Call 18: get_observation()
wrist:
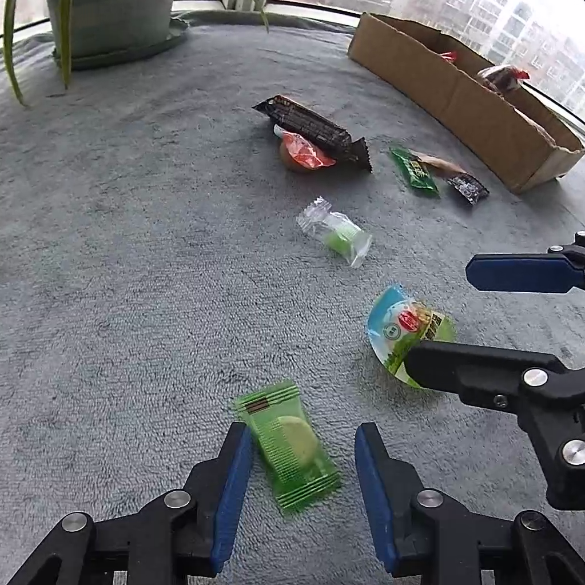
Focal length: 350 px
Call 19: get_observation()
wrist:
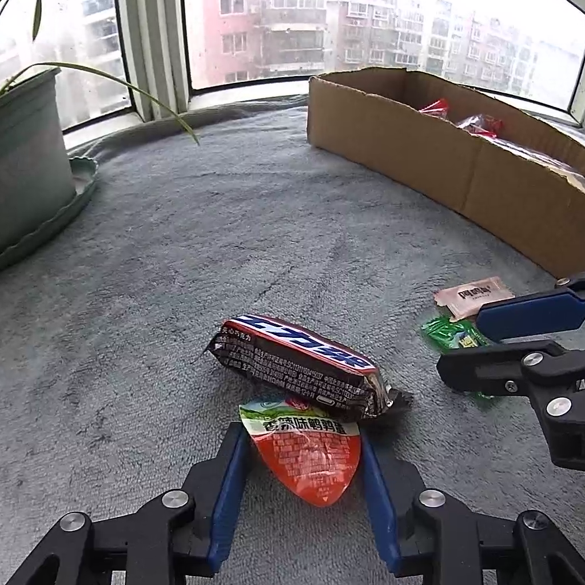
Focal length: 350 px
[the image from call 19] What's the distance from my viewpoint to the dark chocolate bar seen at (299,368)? The camera is 4.5 inches from the dark chocolate bar seen at (299,368).
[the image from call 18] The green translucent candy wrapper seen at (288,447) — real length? Roughly 1.8 inches.
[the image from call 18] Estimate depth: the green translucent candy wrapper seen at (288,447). Roughly 4.8 inches.
